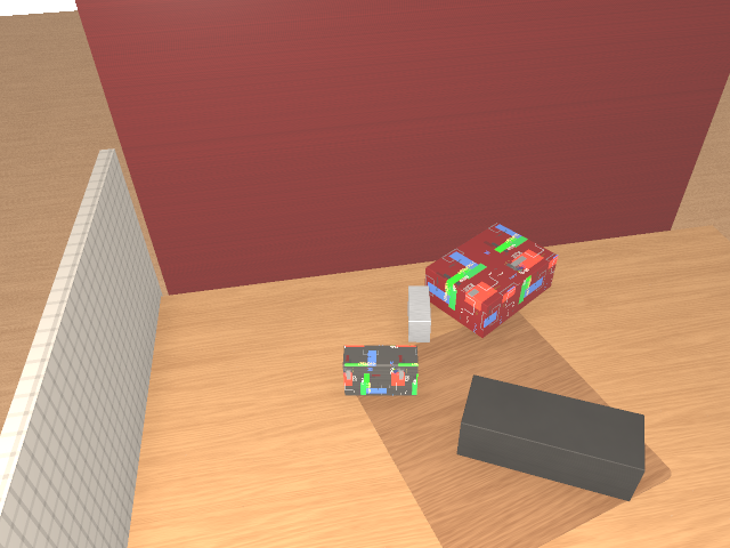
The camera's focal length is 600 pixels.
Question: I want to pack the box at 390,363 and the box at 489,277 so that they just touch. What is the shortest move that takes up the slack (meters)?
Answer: 0.127

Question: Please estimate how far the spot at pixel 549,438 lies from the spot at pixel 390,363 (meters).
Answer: 0.218

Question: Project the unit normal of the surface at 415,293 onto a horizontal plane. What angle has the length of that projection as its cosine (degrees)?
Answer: 90

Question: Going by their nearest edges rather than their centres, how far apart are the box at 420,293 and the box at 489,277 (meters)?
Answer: 0.009

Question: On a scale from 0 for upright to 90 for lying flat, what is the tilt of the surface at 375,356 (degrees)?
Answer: 90

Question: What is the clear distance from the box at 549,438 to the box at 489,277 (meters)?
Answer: 0.132

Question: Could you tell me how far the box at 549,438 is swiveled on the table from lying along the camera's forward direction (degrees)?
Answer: 70

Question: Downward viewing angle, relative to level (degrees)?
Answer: 40

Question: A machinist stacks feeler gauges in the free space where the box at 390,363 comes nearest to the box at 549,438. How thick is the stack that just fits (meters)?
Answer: 0.072

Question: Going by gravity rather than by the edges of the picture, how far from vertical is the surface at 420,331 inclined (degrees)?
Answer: 0

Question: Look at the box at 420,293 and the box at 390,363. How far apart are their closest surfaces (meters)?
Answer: 0.066

